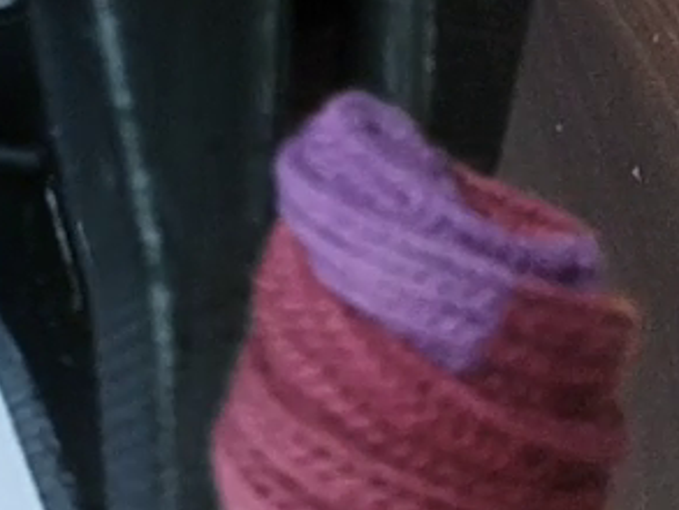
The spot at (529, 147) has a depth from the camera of 15.1in.
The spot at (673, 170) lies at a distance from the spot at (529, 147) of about 3.3in.
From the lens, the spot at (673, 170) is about 12.5in away.
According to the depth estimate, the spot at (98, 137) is 2.0in from the camera.
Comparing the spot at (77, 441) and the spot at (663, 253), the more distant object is the spot at (663, 253).
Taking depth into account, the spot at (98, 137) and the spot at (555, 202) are 13.8in apart.
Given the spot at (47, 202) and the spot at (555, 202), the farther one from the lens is the spot at (555, 202).
